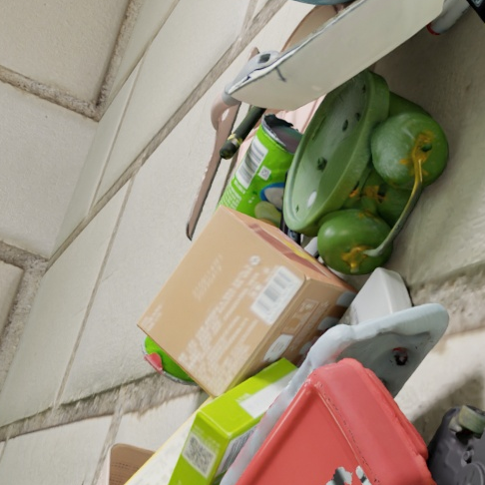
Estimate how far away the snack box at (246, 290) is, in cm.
57.9
